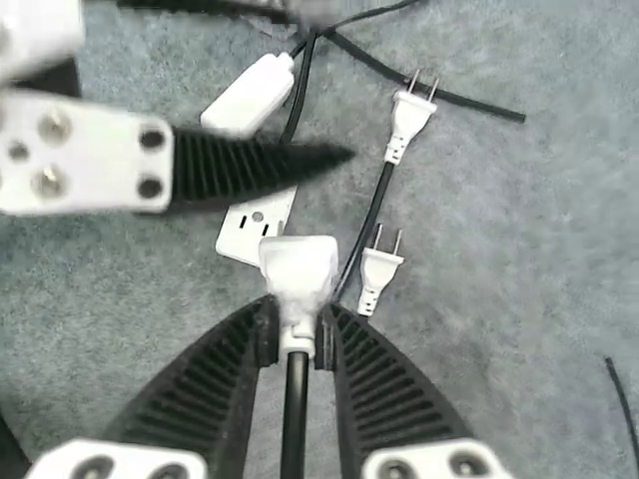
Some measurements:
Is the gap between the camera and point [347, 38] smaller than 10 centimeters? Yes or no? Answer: no
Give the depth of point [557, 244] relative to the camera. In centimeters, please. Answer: about 28.6 centimeters
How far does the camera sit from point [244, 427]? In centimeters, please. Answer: about 9.5 centimeters
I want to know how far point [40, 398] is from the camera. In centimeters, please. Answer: about 23.6 centimeters
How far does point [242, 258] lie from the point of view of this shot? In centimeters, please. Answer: about 23.0 centimeters
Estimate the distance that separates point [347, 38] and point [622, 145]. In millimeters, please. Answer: about 189 millimeters
